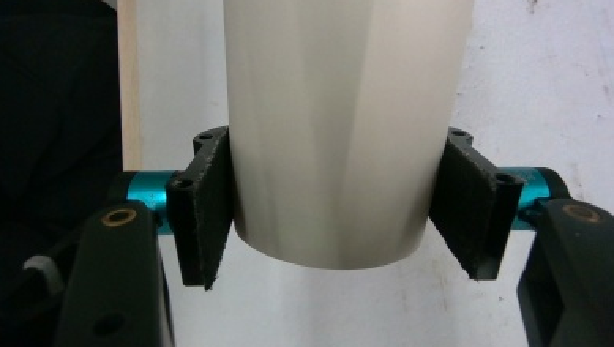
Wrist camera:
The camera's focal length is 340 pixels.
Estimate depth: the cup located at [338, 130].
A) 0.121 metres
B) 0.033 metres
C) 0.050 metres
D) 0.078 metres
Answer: D) 0.078 metres
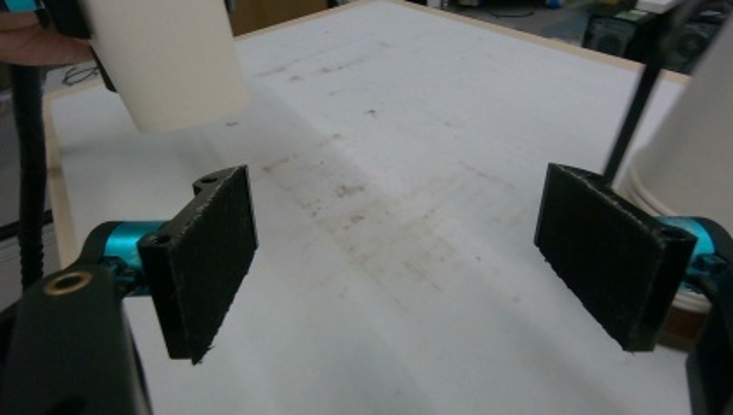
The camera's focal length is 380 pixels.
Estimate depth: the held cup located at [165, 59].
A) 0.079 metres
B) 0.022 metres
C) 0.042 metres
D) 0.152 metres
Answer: D) 0.152 metres
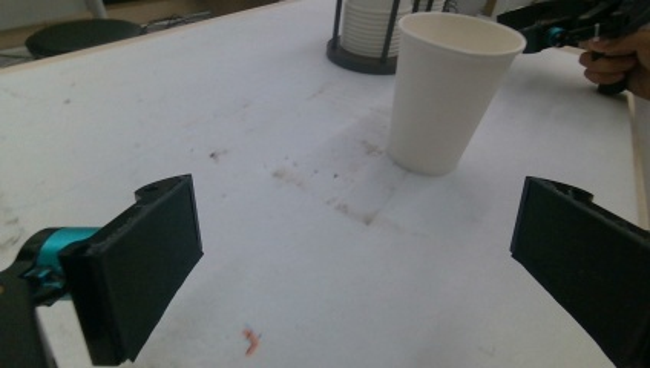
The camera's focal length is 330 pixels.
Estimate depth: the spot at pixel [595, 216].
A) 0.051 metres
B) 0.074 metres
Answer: B) 0.074 metres
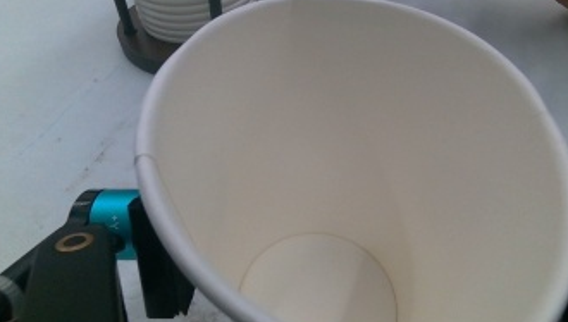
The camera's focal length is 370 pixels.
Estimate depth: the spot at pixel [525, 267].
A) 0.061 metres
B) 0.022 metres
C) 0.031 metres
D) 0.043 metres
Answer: A) 0.061 metres
